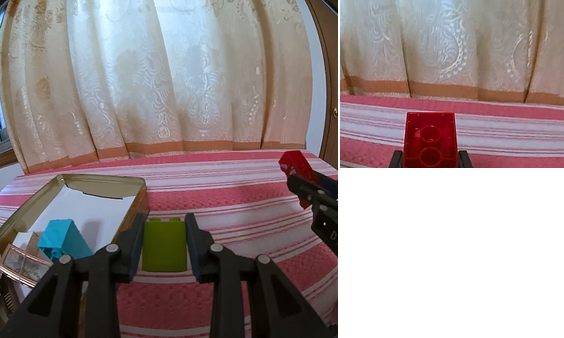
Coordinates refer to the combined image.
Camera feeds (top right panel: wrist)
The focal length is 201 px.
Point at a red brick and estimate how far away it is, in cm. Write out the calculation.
Pixel: (430, 162)
Edge pixels: (402, 162), (458, 162)
Span in the image = 458 - 402 = 56 px
Physical span ≈ 3.0 cm
Distance from the camera = focal length * physical span / span in the image = 201 * 3.0 / 56 = 10.8 cm
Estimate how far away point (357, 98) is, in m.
0.447
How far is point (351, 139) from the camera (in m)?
0.297
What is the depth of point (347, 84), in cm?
46.7
